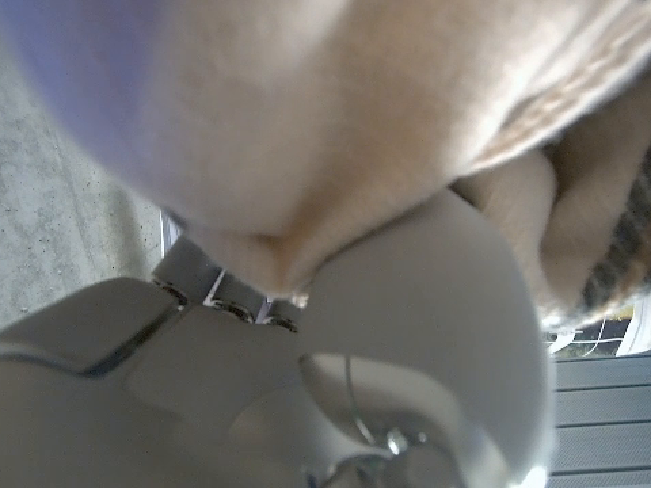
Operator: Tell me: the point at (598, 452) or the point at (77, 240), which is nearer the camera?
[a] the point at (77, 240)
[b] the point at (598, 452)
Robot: [a] the point at (77, 240)
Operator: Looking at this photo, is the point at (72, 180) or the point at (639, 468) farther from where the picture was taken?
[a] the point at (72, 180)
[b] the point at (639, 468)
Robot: [b] the point at (639, 468)
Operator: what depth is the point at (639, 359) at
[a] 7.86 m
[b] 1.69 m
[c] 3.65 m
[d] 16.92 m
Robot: [b] 1.69 m
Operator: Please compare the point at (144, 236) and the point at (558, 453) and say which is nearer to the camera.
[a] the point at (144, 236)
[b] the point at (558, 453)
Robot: [a] the point at (144, 236)
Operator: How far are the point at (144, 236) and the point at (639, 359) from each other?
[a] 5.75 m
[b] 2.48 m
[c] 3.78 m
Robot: [b] 2.48 m
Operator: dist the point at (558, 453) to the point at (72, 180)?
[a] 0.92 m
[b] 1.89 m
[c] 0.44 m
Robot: [b] 1.89 m
